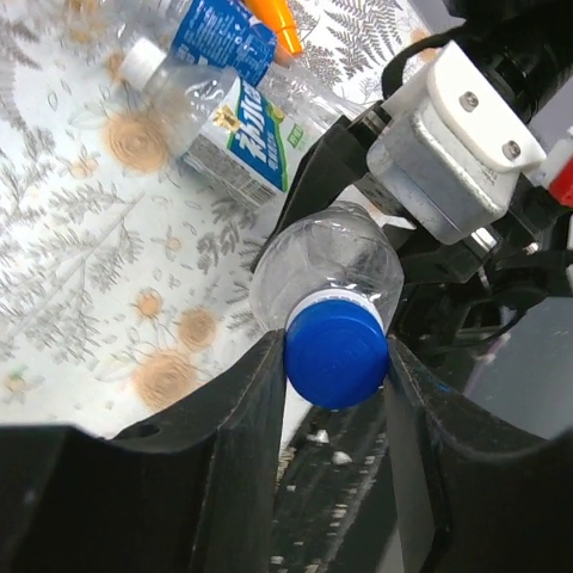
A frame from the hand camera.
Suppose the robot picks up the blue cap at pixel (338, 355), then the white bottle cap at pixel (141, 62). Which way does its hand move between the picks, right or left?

left

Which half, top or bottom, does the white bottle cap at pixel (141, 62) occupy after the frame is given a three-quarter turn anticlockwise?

top

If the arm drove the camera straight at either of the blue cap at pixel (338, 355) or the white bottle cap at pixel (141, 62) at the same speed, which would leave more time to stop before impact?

the white bottle cap

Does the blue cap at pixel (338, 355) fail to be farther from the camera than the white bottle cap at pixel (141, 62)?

yes

